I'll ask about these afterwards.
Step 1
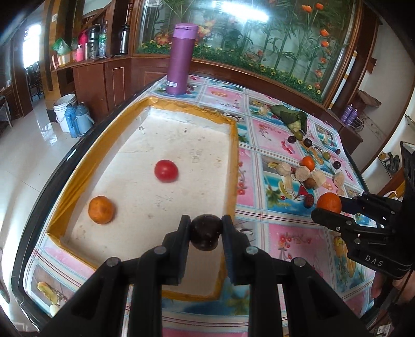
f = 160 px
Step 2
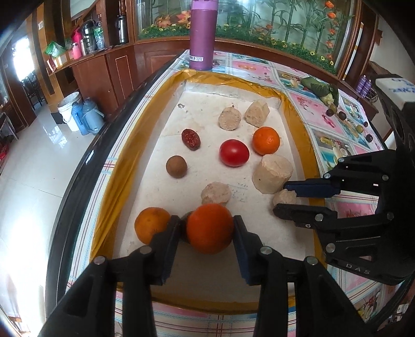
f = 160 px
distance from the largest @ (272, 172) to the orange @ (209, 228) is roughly 0.08 meters
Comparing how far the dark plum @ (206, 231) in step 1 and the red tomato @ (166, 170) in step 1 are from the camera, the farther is the red tomato.
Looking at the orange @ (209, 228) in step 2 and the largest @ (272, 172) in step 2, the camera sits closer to the orange.
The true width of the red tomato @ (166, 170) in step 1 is 0.03 meters.
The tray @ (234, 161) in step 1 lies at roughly 0.22 meters from the camera.
